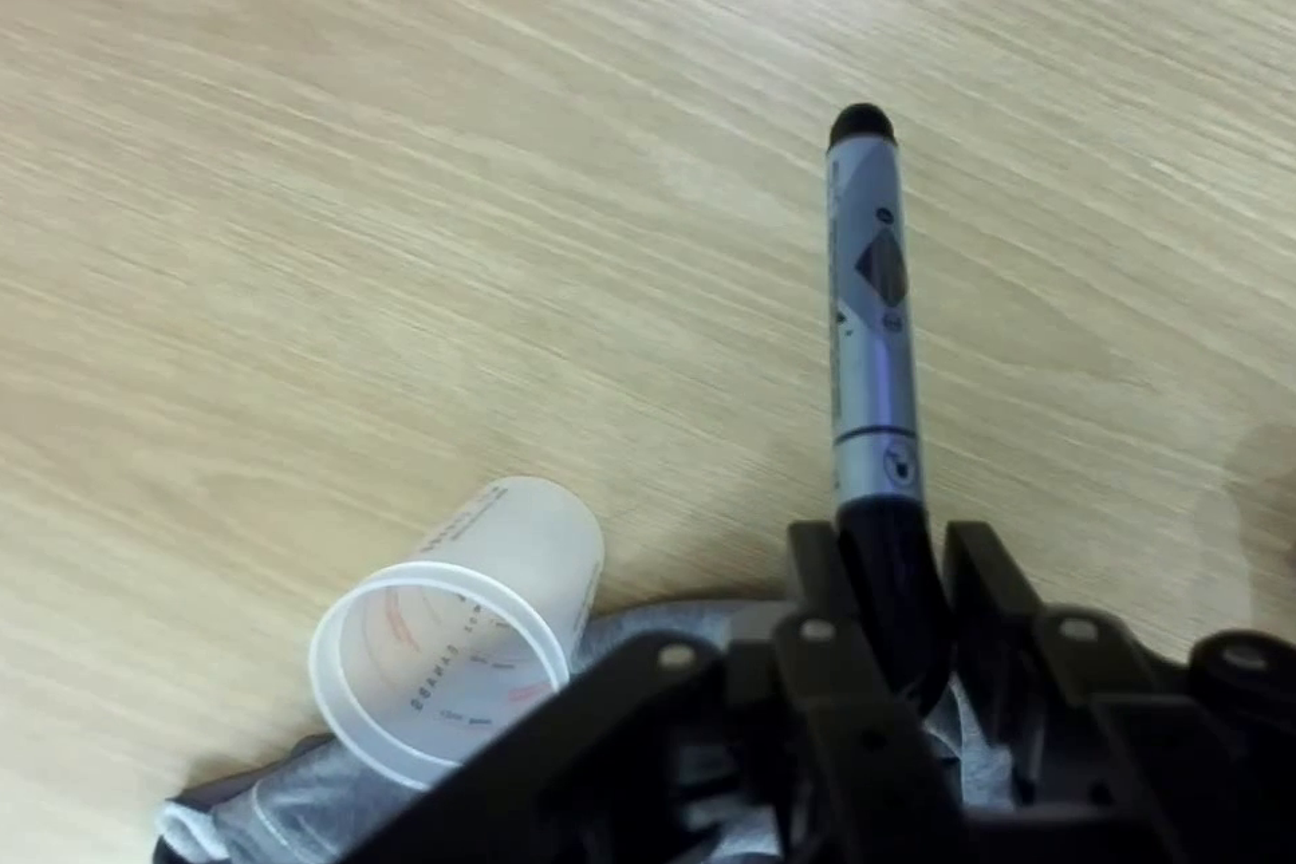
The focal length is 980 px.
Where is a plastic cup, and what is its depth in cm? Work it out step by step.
Position in the image: (448, 636)
Edges: (333, 731), (599, 528)
Apparent size = √((599 − 333)² + (731 − 528)²) = 335 px
Actual size ≈ 13.0 cm
Depth = focal length × actual size ÷ apparent size = 980 × 13.0 ÷ 335 = 38.0 cm
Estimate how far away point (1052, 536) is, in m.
0.41
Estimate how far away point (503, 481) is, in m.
0.42
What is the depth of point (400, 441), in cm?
43.1
